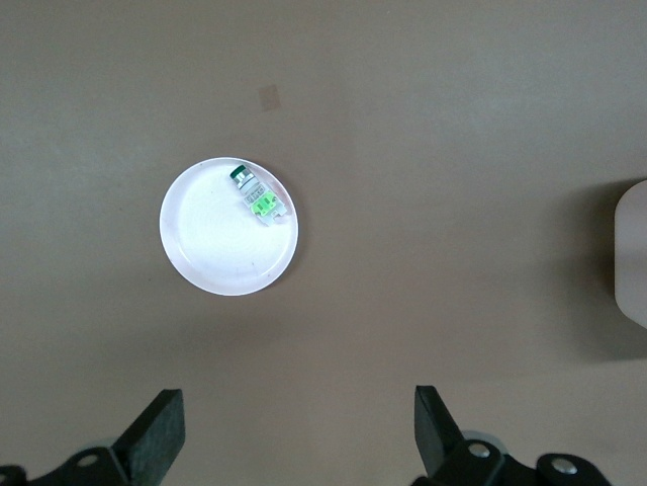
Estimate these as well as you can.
1. Report the horizontal and vertical correction that brings the gripper in line with the white plate @ [216, 243].
Left by 142 millimeters, up by 34 millimeters
2. gripper pushed 500 millimeters where it points... still short of the white plate @ [216, 243]? Return a boolean.
False
